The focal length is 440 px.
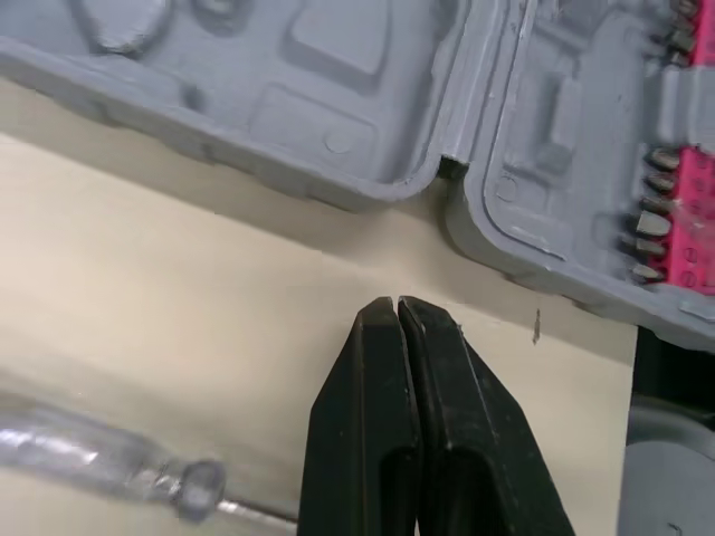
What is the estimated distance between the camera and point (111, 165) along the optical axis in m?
0.109

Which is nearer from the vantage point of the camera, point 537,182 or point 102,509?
point 102,509

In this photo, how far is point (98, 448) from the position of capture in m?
0.096

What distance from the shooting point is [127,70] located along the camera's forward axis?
0.310 feet

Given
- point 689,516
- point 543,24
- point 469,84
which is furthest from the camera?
point 689,516

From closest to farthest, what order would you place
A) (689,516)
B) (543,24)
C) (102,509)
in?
(102,509) < (543,24) < (689,516)

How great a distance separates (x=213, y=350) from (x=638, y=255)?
125 mm

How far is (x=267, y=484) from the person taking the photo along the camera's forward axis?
10.2cm

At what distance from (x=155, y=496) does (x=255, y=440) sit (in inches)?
0.93

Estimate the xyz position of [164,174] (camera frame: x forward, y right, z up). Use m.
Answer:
(0.112, -0.050, 0.024)

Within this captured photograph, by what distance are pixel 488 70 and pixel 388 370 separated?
0.089 meters

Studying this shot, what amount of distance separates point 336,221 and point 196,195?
0.037 meters

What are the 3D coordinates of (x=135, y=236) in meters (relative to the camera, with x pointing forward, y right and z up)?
(0.107, -0.055, 0.008)

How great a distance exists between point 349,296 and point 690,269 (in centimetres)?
9.8

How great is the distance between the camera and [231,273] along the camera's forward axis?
111 millimetres

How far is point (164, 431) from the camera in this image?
0.329ft

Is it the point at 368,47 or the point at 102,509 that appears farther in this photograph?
the point at 368,47

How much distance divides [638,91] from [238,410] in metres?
0.164

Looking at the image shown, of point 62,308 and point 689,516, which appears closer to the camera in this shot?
point 62,308

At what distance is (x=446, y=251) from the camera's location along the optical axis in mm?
127

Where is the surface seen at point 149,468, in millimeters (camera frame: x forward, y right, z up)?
(96, -46, -44)

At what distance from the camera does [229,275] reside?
0.364 feet

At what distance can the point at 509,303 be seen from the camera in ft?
0.422
